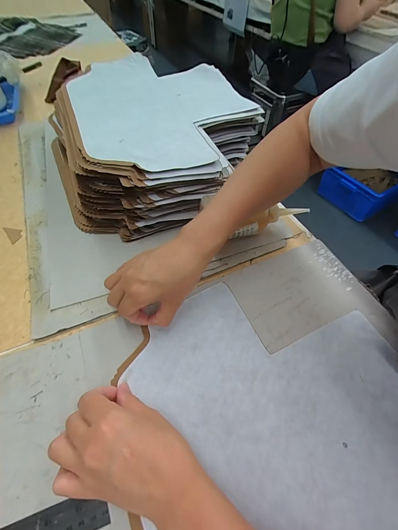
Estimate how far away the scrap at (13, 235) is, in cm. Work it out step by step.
Opposite edges: (3, 230), (22, 230)
Physical span ≈ 3.0 cm
Apparent span = 22 - 3 = 19 px
Focal length ≈ 250 px
Distance = focal length * physical span / apparent span = 250 * 3.0 / 19 = 39.5 cm
